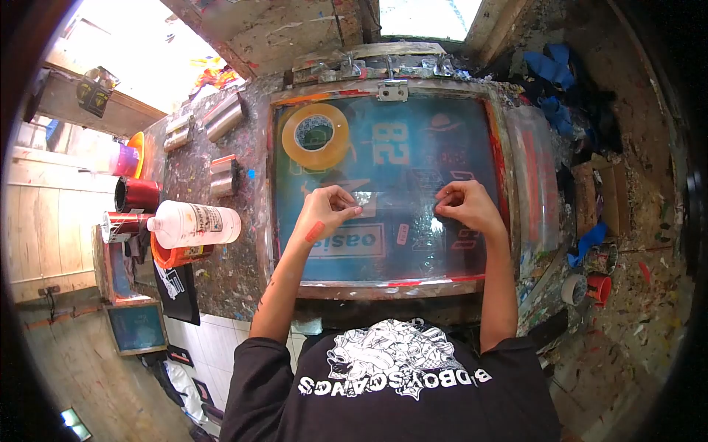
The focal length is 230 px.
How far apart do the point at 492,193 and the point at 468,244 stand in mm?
130

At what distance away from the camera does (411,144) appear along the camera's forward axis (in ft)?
1.46

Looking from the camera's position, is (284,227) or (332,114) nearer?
(332,114)

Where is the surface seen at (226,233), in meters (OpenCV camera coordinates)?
(-0.271, 0.020, 0.431)

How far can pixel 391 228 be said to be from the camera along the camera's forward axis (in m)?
0.45

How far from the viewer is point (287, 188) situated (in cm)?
47.2

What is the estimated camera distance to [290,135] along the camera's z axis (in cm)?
42.2

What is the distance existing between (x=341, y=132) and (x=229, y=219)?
0.30m

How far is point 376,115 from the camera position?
44.8cm

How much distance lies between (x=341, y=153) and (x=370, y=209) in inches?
4.95

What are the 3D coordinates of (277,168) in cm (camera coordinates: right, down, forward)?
(-16.9, -12.4, 47.6)

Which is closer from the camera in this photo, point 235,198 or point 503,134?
point 503,134

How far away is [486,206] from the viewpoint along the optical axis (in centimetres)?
33.9

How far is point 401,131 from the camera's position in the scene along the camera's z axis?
0.45 m

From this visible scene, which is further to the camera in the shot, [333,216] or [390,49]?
[390,49]

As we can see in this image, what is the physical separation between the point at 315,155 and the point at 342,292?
0.27m

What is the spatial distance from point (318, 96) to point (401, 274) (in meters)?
0.42

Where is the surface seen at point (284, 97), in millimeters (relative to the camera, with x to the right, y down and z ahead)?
(-154, -285, 434)

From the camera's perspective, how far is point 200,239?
35.1 cm

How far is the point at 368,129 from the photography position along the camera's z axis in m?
0.45

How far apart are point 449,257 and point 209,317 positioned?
1462 millimetres
